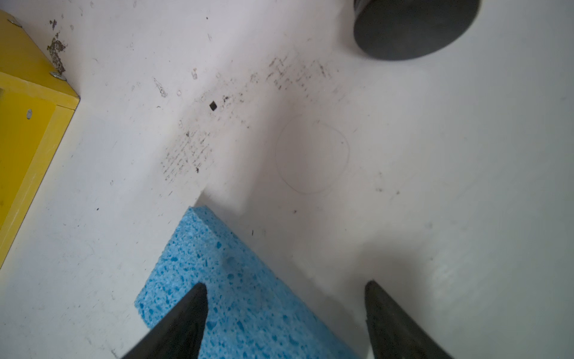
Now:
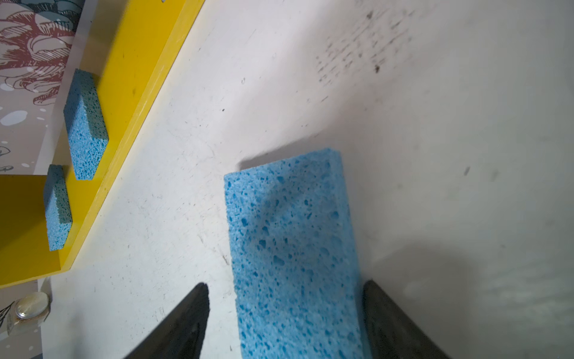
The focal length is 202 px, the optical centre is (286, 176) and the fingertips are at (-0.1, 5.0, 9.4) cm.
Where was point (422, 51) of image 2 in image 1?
[218, 158]
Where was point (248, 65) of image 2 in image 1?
[114, 170]
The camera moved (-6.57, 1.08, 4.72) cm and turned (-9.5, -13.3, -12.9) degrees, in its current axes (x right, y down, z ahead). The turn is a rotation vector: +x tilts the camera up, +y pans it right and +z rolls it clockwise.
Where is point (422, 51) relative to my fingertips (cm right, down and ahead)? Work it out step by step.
In image 1: (218, 158)
Lens distortion: small
With the camera's turn undone = (218, 158) rotated by (9.5, 13.3, 12.9) degrees = (275, 116)
Disparity in x = 275 - 422 = -147 px
Pixels from centre = 275 - 286 = -11 px
Depth = (focal length * move right - pixels from centre * move ahead) / disparity = (202 * (-6.57) - (-11) * 4.72) / (-147) = (-1327.14 - (-51.92)) / (-147) = -1275.22 / (-147) = 8.7 cm
Right of the camera ≈ 5.9 cm
Down from the camera ≈ -5.1 cm
From the fingertips = (right, down, depth) - fingertips = (5.9, -5.1, 8.7) - (-0.1, 5.0, 9.4) = (6.0, -10.1, -0.7) cm
Is that point where the fingertips would close? no
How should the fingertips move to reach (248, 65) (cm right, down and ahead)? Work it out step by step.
In image 1: (114, 170)
Lens distortion: small
With the camera's turn undone = (114, 170) rotated by (9.5, 13.3, 12.9) degrees = (187, 110)
Disparity in x = 187 - 248 = -61 px
Pixels from centre = 187 - 286 = -99 px
Depth = (focal length * move right - pixels from centre * move ahead) / disparity = (202 * (-6.57) - (-99) * 4.72) / (-61) = (-1327.14 - (-467.28)) / (-61) = -859.86 / (-61) = 14.1 cm
Right of the camera ≈ -2.6 cm
Down from the camera ≈ -7.2 cm
From the fingertips = (right, down, depth) - fingertips = (-2.6, -7.2, 14.1) - (-0.1, 5.0, 9.4) = (-2.5, -12.2, 4.7) cm
Is that point where the fingertips would close? no
